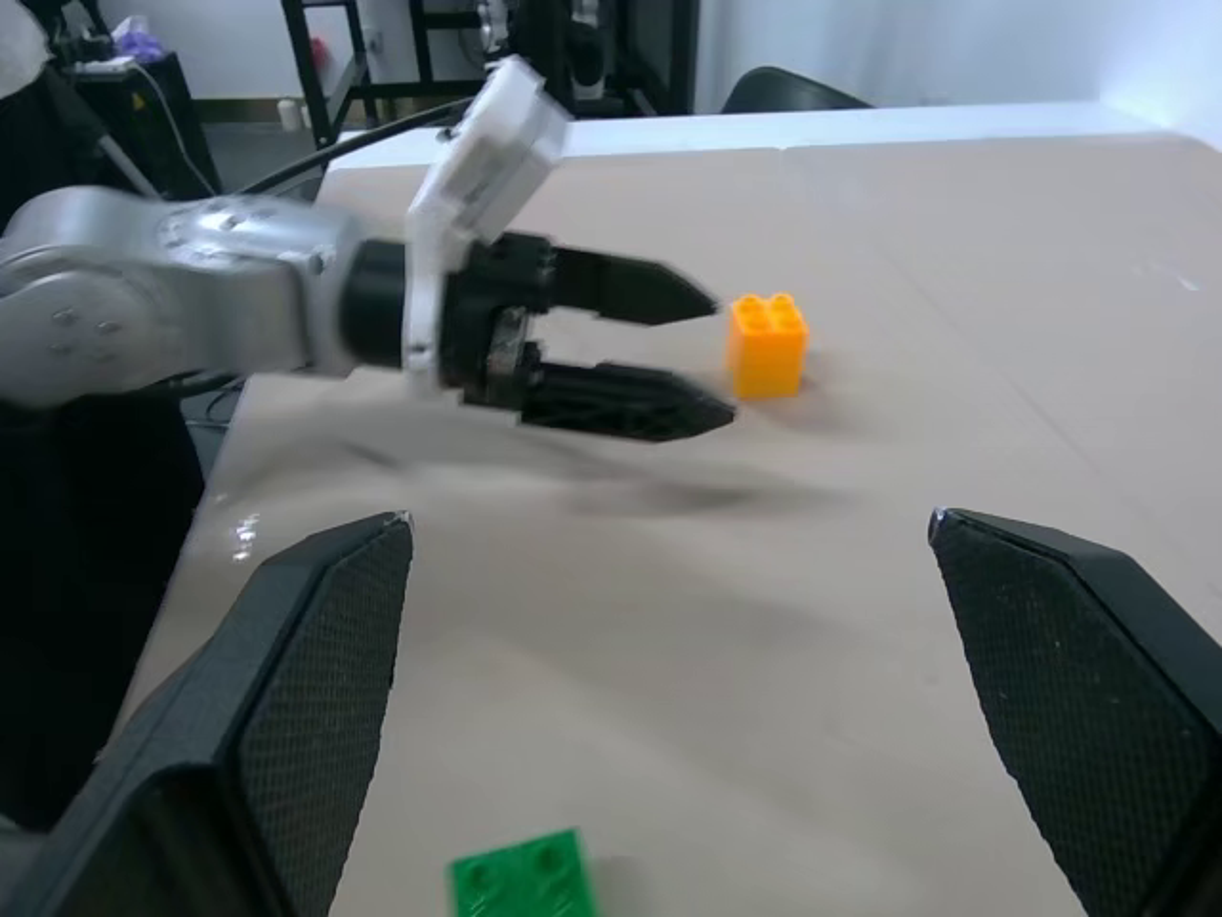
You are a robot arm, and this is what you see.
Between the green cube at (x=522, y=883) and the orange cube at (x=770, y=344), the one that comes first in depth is the green cube.
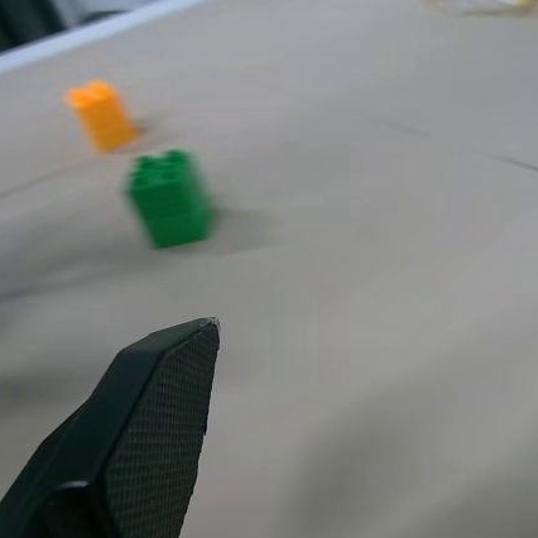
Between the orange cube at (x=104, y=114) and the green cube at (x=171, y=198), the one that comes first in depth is the green cube.
